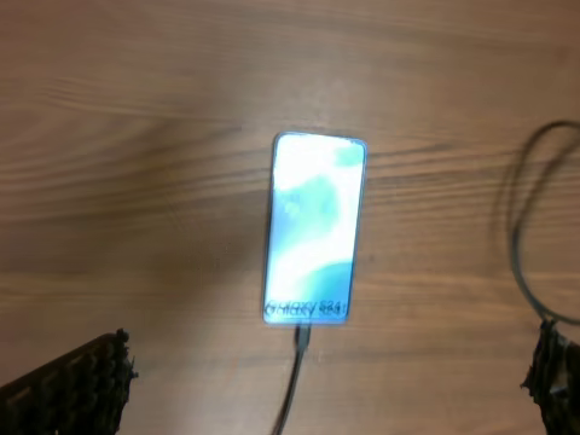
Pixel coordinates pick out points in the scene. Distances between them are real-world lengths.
> Please determine how far apart the spot at (361, 373) and the spot at (233, 100) are. Reply in plain English.
I get 26.5 cm.
> How far back from the spot at (233, 100) is the spot at (460, 257) along the optical axis? Reply in plain English.
My estimate is 4.8 cm.
> The spot at (123, 156) closer than 70 cm to the lens? (Y/N)
Y
> Camera distance of the spot at (164, 297)? Reply in plain English.
Around 32.2 cm.
> how far away is the spot at (361, 373) from the camera in this shot
Reply in plain English.
35.9 cm or so.
> Give me the depth of the spot at (244, 399). Reply in plain English.
The spot at (244, 399) sits about 34.6 cm away.
> Tell me the distance from the viewpoint to the spot at (313, 390). Reply in plain English.
Somewhere near 35.5 cm.
